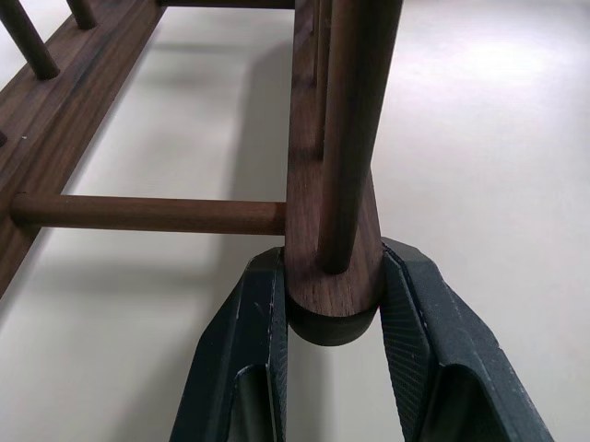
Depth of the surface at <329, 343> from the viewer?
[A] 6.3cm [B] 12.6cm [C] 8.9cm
C

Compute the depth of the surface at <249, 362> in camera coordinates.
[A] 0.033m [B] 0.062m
B

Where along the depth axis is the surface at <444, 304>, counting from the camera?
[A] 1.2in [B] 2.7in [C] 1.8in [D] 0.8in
B

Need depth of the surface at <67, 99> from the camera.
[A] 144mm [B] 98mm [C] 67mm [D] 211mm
A

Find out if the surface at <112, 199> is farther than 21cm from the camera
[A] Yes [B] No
B

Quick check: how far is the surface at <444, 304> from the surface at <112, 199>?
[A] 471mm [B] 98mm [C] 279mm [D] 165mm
B

